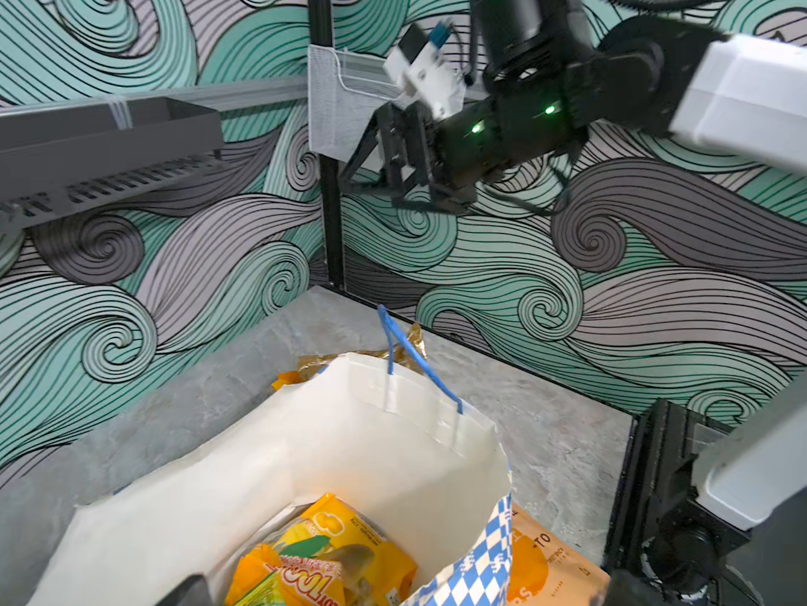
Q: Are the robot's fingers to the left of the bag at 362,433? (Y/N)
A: N
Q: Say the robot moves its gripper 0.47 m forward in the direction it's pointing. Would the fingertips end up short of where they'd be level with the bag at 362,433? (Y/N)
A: N
